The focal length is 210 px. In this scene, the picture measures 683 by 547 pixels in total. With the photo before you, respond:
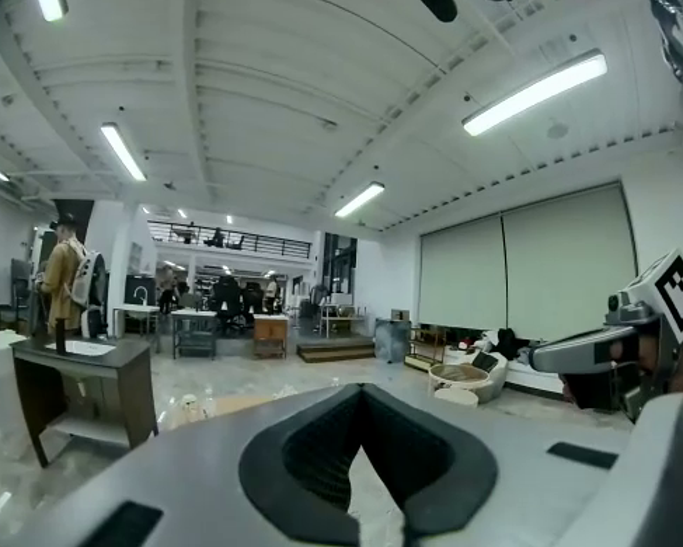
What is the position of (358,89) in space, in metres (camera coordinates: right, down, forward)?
(0.117, -1.609, 1.510)

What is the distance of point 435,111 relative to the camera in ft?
4.88

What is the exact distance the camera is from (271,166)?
9.053 ft

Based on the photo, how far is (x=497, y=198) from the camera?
265.8 cm

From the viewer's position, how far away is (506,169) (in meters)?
2.18

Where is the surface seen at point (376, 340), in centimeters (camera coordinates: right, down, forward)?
(70.8, 136.8, 414.5)

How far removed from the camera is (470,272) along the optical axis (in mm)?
3243

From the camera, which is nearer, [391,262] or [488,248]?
[488,248]

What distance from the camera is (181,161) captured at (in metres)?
2.49

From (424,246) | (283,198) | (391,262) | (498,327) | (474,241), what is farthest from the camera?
(391,262)

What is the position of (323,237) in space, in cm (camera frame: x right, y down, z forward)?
(-50.1, -97.6, 571.8)

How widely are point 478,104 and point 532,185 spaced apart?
163.2 cm

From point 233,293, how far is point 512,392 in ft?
16.81

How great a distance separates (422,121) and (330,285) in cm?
450.3

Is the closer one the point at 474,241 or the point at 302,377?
the point at 302,377

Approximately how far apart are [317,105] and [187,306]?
13.197 ft

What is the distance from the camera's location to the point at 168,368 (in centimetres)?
251.1

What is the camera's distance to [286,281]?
609.1 cm

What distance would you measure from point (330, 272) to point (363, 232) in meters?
1.46

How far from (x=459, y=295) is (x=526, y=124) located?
2783 mm

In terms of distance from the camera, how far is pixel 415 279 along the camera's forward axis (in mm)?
4186

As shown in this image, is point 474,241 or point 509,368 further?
point 474,241

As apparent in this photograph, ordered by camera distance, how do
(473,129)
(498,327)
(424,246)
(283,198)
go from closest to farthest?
(473,129) < (498,327) < (283,198) < (424,246)
